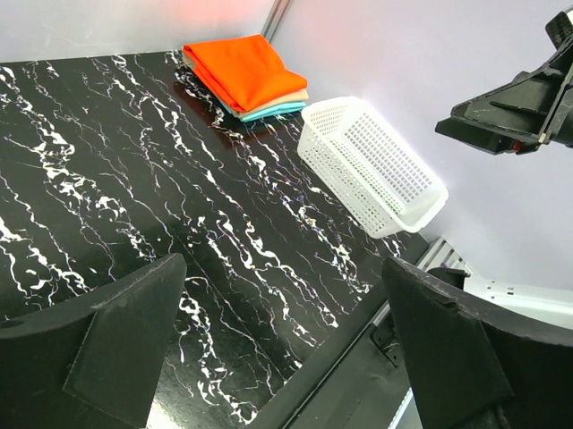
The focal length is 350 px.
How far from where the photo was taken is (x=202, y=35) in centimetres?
84.0

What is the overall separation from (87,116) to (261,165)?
1.087 feet

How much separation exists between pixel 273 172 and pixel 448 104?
0.425m

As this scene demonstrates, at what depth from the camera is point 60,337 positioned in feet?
0.223

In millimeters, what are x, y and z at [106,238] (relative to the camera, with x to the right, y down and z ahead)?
(-263, 30, 504)

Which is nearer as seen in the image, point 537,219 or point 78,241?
point 78,241

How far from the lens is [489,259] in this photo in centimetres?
85.9

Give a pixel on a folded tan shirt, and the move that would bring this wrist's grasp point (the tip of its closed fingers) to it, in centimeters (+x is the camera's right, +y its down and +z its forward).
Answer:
(288, 97), offset (0.4, -30.4, 67.8)

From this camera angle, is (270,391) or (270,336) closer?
(270,391)

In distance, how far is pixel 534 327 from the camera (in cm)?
7.5

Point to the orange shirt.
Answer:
[243,71]

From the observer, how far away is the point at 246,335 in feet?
1.713

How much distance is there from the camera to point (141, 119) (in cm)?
65.5

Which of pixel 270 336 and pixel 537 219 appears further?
pixel 537 219

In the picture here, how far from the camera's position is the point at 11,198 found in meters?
0.473

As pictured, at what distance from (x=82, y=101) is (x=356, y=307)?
24.47 inches

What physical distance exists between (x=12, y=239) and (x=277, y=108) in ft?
1.889

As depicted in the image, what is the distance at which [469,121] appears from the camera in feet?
1.130

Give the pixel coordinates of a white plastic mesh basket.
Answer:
[372,164]

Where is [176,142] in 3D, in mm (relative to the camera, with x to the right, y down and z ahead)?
(-212, -144, 664)
